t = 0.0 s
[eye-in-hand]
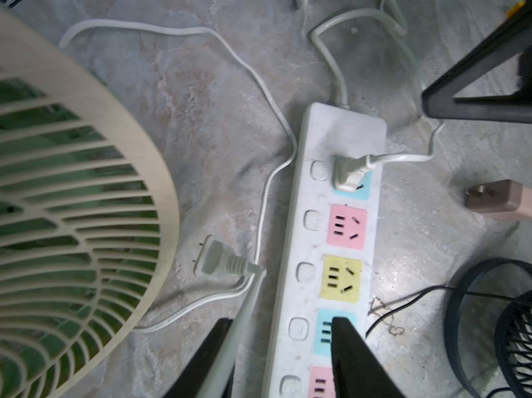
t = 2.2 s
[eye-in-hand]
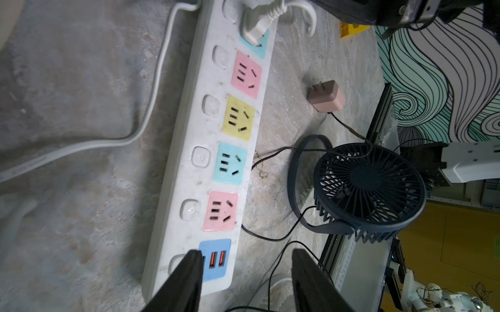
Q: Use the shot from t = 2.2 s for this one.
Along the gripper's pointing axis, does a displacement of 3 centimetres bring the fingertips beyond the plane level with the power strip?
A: Nope.
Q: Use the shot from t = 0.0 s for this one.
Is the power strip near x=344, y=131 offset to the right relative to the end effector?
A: Yep.
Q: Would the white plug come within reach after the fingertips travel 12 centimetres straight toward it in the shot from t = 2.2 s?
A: Nope.
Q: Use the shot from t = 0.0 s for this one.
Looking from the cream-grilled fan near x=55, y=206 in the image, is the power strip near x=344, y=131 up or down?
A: Up.
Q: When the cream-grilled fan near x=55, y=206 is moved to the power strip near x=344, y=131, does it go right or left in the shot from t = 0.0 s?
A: Right.
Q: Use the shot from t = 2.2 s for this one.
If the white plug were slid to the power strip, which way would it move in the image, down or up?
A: Down.
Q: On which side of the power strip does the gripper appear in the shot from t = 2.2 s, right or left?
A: Right.
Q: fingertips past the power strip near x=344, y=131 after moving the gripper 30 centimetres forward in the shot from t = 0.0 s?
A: Yep.
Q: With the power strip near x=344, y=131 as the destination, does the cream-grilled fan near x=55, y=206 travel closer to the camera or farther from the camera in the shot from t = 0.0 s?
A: Farther.
